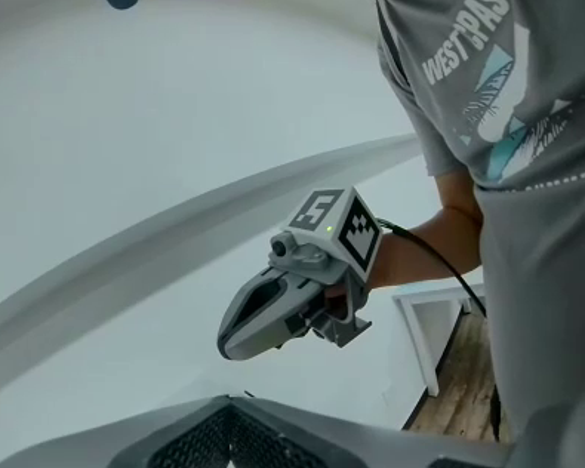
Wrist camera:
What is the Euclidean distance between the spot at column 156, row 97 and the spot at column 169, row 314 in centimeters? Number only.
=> 63.5
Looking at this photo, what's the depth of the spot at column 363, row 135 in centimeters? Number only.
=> 109.4
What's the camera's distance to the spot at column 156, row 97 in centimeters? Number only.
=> 52.8
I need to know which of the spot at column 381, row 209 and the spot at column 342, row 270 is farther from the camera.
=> spot at column 381, row 209
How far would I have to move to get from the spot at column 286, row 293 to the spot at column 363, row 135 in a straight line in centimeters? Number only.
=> 109.2
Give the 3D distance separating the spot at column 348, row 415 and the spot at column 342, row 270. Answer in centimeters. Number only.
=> 85.6
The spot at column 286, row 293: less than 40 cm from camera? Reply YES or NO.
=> YES.
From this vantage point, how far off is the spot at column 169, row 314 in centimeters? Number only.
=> 54.0
